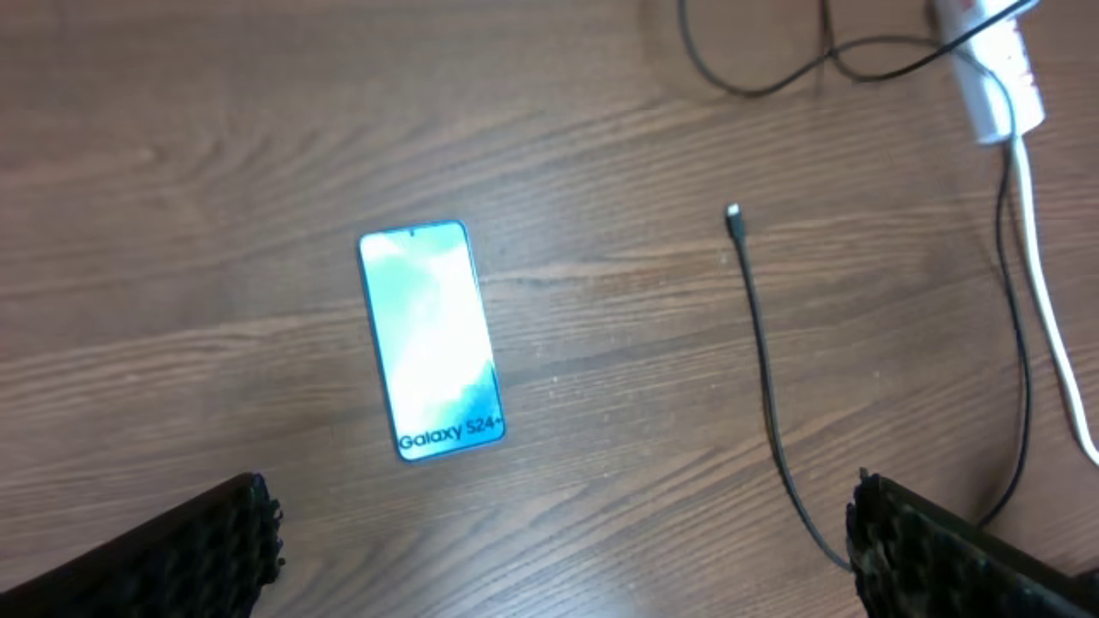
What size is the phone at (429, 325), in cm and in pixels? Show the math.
Physical span ≈ 15.5 cm
Endpoints: (410, 227), (453, 449)
Span in pixels = √((453 − 410)² + (449 − 227)²) = 226 px
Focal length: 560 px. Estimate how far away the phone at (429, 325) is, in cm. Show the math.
Distance from the camera = focal length × physical span / span in pixels = 560 × 15.5 / 226 = 38.4 cm
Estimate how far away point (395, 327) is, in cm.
37.9
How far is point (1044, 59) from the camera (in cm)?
56.7
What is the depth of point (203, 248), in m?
0.360
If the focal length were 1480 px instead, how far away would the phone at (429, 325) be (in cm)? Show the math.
Distance from the camera = focal length × physical span / span in pixels = 1480 × 15.5 / 226 = 101.5 cm
